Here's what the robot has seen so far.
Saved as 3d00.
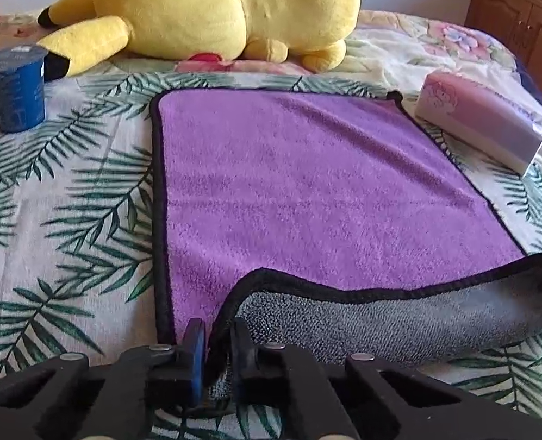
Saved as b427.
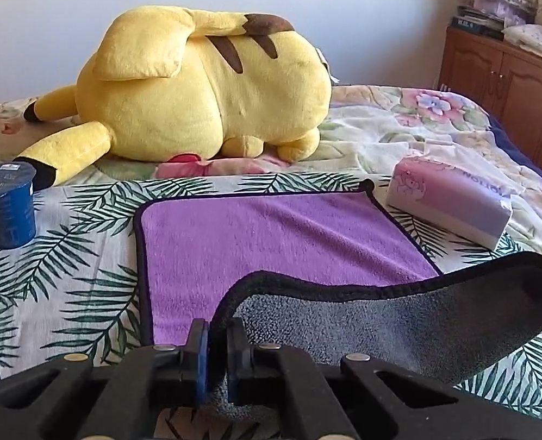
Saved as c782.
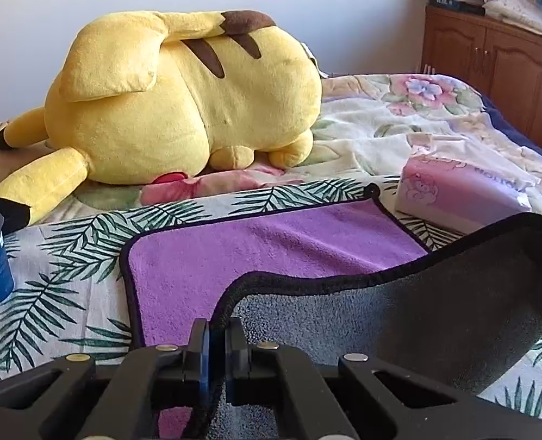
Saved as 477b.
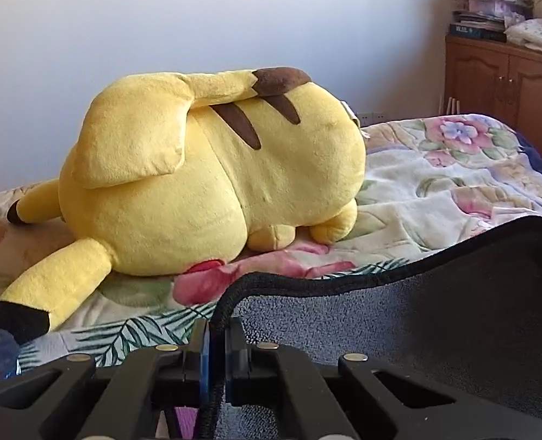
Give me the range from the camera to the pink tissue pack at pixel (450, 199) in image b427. approximately 43.0 cm
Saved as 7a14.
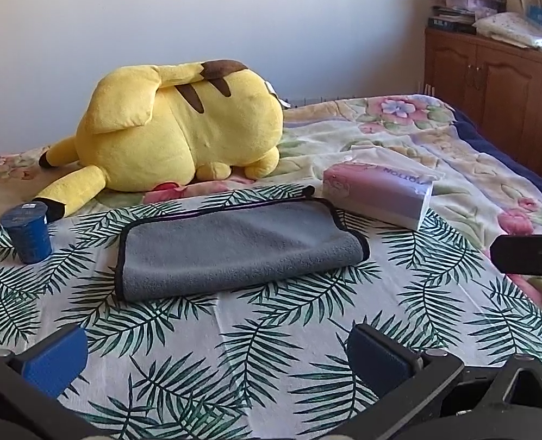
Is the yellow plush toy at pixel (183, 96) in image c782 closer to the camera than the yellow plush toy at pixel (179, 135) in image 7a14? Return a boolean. true
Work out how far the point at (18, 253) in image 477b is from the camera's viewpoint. approximately 45.7 cm
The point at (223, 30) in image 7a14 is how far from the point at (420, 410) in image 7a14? approximately 165.8 cm
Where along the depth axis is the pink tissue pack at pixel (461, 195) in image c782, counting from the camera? approximately 38.9 cm
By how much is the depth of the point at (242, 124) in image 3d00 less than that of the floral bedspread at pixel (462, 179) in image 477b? 32.0 cm
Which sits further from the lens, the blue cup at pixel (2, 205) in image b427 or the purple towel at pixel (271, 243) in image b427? the purple towel
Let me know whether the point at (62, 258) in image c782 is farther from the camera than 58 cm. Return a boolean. false
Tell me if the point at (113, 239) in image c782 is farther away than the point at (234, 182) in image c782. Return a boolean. false
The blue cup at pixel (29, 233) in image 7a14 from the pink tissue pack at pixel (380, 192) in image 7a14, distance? approximately 45.8 cm
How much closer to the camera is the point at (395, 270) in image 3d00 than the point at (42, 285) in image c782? 5.5 cm
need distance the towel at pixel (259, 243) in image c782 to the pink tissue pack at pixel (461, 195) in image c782 approximately 21.6 cm
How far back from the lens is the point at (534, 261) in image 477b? approximately 21.9 cm
